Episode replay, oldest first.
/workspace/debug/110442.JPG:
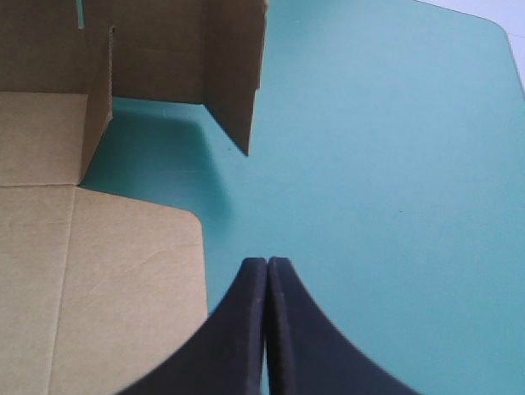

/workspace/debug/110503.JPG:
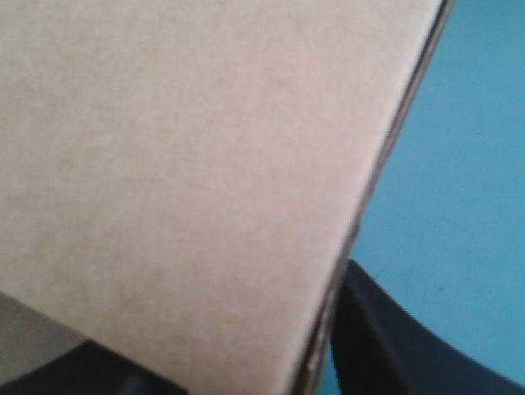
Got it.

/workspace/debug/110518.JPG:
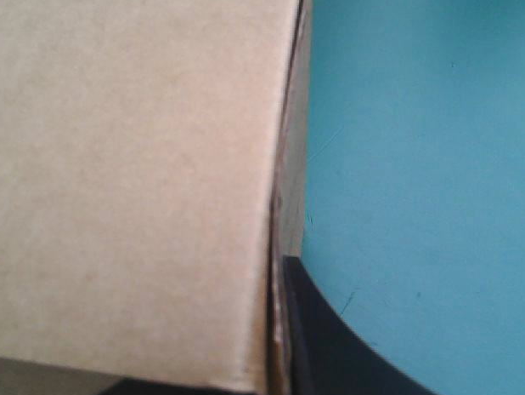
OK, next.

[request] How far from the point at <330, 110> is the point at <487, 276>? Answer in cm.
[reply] Around 13.9 centimetres, point to point.
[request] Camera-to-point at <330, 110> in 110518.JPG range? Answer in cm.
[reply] Estimated at 28.8 centimetres.
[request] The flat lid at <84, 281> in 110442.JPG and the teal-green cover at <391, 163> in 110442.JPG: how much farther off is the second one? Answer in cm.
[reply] Around 11.7 centimetres, I think.
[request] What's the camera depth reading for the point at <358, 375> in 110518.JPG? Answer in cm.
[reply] It's 6.8 centimetres away.
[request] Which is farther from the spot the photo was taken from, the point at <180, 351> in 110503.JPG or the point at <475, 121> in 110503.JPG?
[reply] The point at <475, 121> in 110503.JPG is further away.
